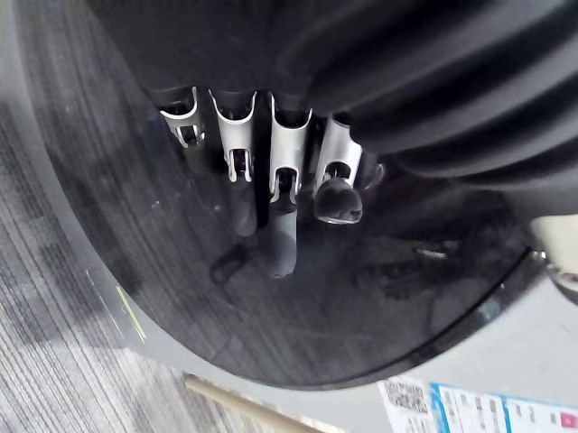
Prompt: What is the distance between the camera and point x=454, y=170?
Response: 2.3 in

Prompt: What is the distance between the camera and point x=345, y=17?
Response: 2.0 in

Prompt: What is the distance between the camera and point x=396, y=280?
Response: 5.5 in

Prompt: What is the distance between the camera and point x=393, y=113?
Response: 2.4 in

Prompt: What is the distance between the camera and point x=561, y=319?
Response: 4.9 in

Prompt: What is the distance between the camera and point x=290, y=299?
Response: 7.3 in

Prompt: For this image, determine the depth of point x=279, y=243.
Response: 4.7 in

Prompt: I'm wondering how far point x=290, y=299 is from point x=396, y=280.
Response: 3.0 in

